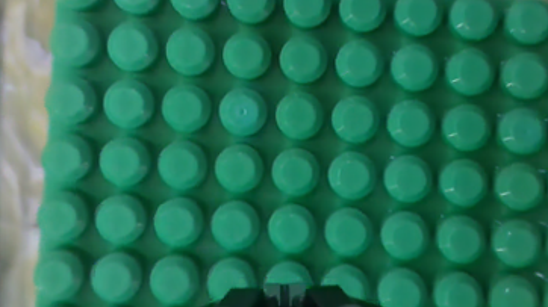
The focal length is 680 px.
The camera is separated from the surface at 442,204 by 39.1 cm.
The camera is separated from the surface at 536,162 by 39.3 cm.
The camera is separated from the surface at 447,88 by 38.8 cm.
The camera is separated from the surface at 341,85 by 38.7 cm.
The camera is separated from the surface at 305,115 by 38.1 cm.
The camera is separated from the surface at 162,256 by 39.1 cm.
